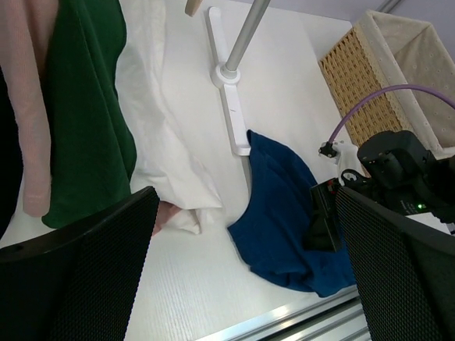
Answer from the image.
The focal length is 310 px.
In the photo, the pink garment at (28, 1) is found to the left of the gripper.
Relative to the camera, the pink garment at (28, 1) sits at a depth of 14.6 centimeters.
